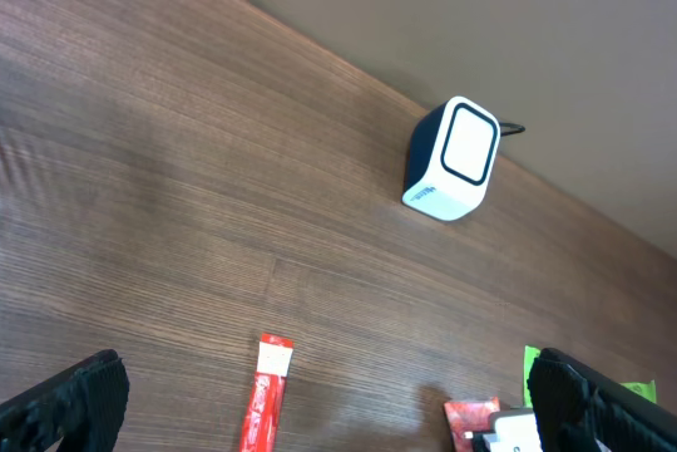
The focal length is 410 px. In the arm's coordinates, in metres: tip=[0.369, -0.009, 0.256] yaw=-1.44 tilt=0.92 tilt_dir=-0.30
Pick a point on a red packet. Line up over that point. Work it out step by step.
Red packet: at (261, 421)
Spot straight below the gripper: (162, 373)
Error right in the picture ≈ 0.084 m
Error up in the picture ≈ -0.037 m
Picture right, in the arm's axes = (cos(yaw), sin(yaw)) = (cos(-1.44), sin(-1.44)) = (0.130, -0.991)
Picture up, in the arm's axes = (-sin(yaw), cos(yaw)) = (0.991, 0.130)
Move = error right * picture right + error up * picture up = 0.084 * (0.130, -0.991) + (-0.037) * (0.991, 0.130) = (-0.026, -0.088) m
Target = tip + move = (0.369, -0.009) + (-0.026, -0.088) = (0.343, -0.097) m
Distance to move = sqrt((-0.026)^2 + (-0.088)^2) = 0.092 m
Lined up before the move (within 0.02 m)? 0.092 >= 0.02, so no
